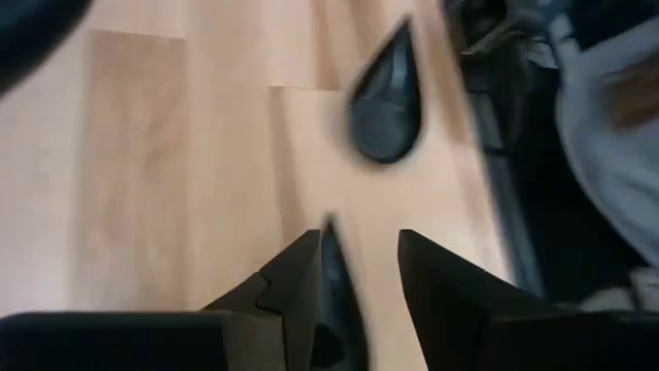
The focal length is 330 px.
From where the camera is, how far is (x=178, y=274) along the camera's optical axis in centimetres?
15.1

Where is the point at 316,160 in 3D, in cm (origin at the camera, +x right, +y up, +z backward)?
(-0.8, 1.6, -18.9)

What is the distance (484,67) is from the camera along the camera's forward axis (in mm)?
234

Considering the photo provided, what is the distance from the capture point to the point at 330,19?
0.220 meters

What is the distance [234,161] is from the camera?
6.84 inches

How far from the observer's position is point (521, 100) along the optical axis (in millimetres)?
219

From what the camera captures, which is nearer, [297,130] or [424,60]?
[297,130]

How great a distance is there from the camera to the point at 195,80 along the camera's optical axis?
0.178 m

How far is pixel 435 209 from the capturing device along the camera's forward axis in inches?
8.16

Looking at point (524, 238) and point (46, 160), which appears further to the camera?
point (524, 238)

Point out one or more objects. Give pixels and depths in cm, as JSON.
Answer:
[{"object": "teardrop plate", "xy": [383, 98], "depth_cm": 20.2}]

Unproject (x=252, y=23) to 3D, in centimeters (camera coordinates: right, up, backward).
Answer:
(-4.8, 10.0, -20.0)

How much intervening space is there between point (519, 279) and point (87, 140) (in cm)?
25.6

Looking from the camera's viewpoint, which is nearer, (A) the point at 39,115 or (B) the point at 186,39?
(A) the point at 39,115

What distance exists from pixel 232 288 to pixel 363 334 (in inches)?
2.70

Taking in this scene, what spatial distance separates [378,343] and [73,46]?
0.214m

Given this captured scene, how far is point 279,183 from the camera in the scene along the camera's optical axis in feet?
0.586

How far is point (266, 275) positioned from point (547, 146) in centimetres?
24.2
